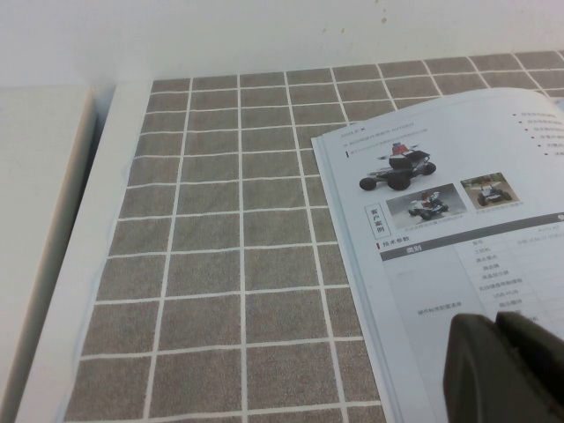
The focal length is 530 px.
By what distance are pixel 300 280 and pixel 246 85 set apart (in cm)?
30.0

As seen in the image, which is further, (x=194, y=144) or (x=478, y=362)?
(x=194, y=144)

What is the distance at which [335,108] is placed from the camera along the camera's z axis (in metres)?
0.53

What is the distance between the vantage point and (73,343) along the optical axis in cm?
31.3

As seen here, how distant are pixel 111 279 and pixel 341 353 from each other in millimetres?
159

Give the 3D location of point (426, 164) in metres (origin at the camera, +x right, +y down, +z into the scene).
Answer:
(0.112, -0.042, 0.408)

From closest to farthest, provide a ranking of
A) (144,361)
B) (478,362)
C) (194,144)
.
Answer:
(478,362)
(144,361)
(194,144)

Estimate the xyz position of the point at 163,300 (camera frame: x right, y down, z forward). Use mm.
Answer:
(-73, 51, 335)

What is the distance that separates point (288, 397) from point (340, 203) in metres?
0.17

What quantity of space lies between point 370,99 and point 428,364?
323 millimetres

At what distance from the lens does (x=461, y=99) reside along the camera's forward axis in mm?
465

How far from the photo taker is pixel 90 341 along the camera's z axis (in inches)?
12.34

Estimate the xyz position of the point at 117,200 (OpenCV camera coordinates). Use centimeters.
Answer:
(-12.7, -1.5, 42.1)

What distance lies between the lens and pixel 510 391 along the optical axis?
0.261ft

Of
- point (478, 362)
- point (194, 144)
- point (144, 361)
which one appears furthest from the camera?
point (194, 144)

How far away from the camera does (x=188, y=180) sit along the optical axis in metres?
0.44

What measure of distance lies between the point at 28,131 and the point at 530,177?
440 millimetres

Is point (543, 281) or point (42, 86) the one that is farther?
point (42, 86)

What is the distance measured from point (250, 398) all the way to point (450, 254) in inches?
6.04

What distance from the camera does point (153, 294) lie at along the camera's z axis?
0.34 m

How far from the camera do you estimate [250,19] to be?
56.0 centimetres

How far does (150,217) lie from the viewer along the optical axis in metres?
0.40

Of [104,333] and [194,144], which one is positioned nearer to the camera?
[104,333]
